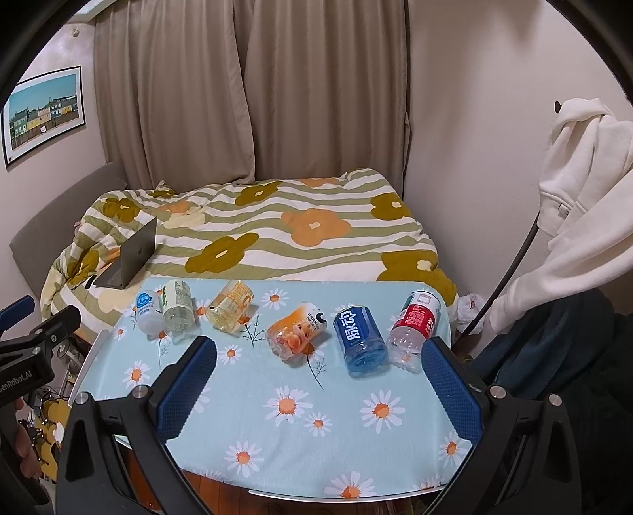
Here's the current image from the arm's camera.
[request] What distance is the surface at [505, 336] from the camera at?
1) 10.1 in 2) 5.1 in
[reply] 1)
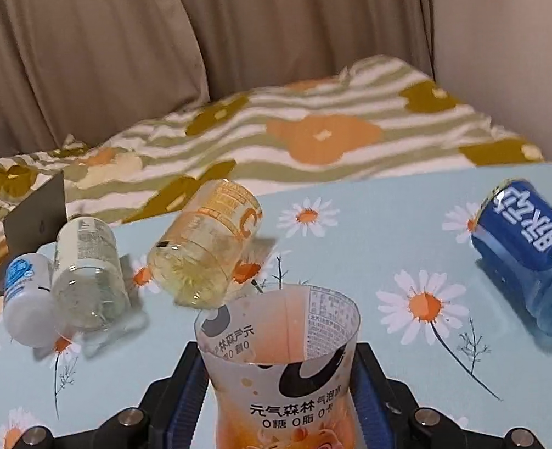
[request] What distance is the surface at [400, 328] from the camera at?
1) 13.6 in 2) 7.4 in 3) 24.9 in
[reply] 2)
